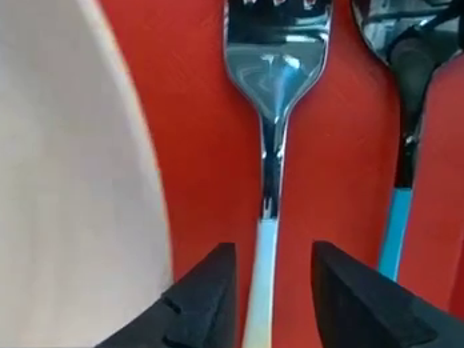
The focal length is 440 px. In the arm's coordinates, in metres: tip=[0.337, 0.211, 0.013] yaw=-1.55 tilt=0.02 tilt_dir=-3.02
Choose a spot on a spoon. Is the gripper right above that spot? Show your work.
Spoon: pixel (430, 24)
Where the gripper would land: (273, 234)
Offset right in the picture ~ 0.037 m
Offset up in the picture ~ 0.055 m
Picture right, in the arm's axes = (cos(yaw), sin(yaw)) = (cos(-1.55), sin(-1.55)) = (0.021, -1.000)
Picture up, in the arm's axes = (-sin(yaw), cos(yaw)) = (1.000, 0.021)
Move = offset right * picture right + offset up * picture up = 0.037 * (0.021, -1.000) + 0.055 * (1.000, 0.021) = (0.056, -0.036) m
Target = tip + move = (0.337, 0.211) + (0.056, -0.036) = (0.393, 0.175) m
Length of the move = sqrt(0.056**2 + (-0.036)**2) = 0.067 m
Lined up (within 0.02 m)? 0.067 >= 0.02, so no
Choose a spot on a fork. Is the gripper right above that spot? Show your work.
Fork: pixel (268, 92)
Where the gripper would land: (273, 234)
Offset right in the picture ~ -0.002 m
Offset up in the picture ~ 0.039 m
Picture right, in the arm's axes = (cos(yaw), sin(yaw)) = (cos(-1.55), sin(-1.55)) = (0.021, -1.000)
Picture up, in the arm's axes = (-sin(yaw), cos(yaw)) = (1.000, 0.021)
Move = offset right * picture right + offset up * picture up = -0.002 * (0.021, -1.000) + 0.039 * (1.000, 0.021) = (0.039, 0.003) m
Target = tip + move = (0.337, 0.211) + (0.039, 0.003) = (0.376, 0.214) m
Length of the move = sqrt(0.039**2 + 0.003**2) = 0.039 m
Lined up (within 0.02 m)? 0.039 >= 0.02, so no
